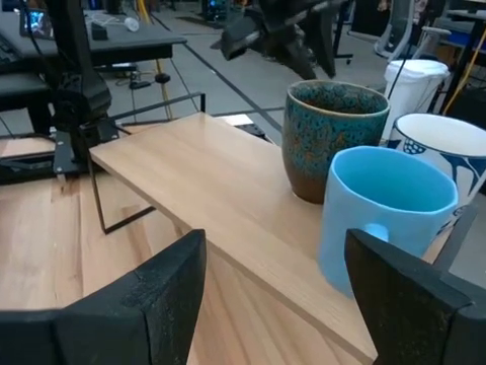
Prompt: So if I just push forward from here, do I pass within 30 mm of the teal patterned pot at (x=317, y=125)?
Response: nope

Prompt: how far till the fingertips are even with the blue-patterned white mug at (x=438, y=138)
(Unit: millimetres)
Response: Estimated 168 mm.

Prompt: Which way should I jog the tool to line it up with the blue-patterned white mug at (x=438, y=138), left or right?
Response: Right.

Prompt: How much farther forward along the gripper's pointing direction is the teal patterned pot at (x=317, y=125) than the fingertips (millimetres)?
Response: The teal patterned pot at (x=317, y=125) is 198 mm ahead.

